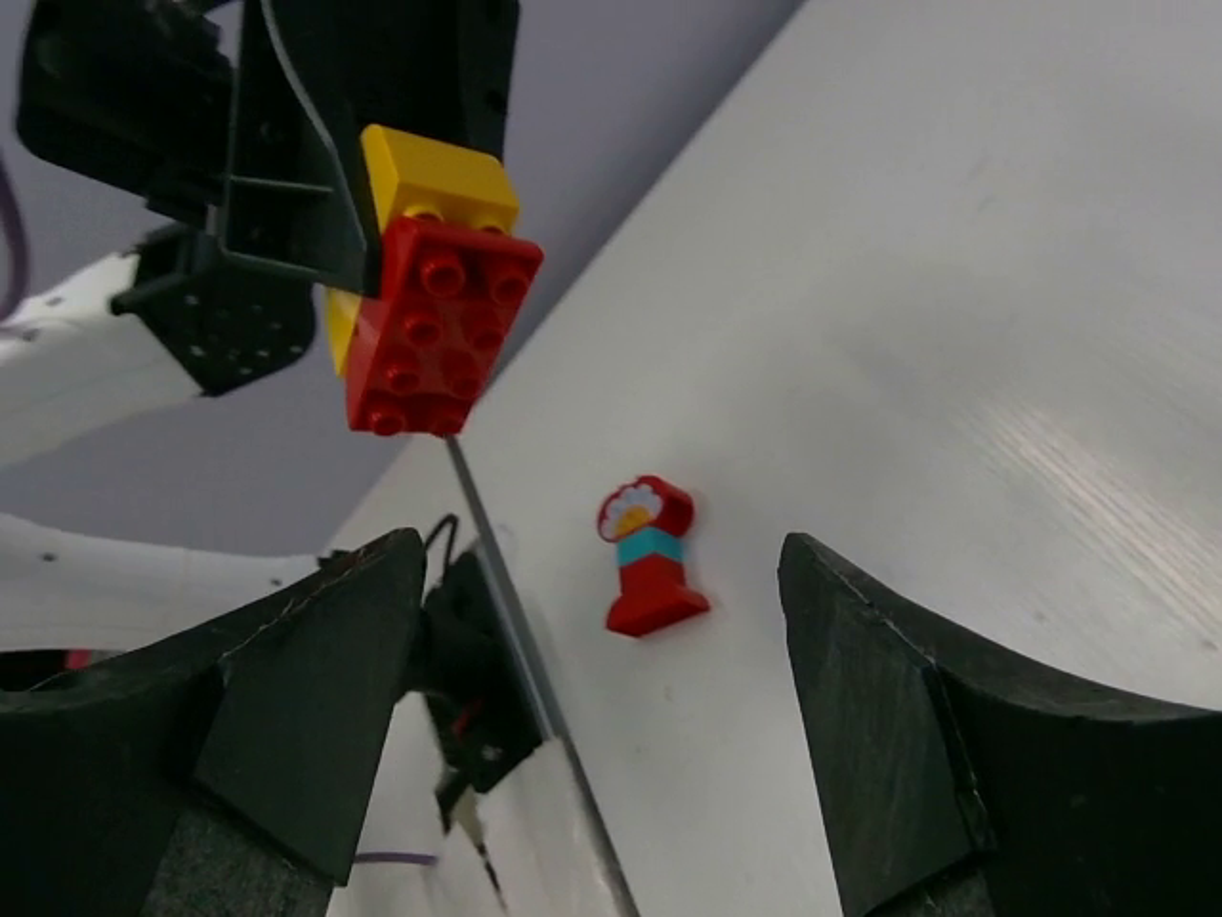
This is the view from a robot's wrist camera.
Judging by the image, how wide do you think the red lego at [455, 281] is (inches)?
1.4

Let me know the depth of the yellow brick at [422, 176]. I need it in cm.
17.5

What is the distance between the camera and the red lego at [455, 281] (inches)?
6.6

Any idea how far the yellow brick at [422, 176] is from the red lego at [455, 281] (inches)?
1.1

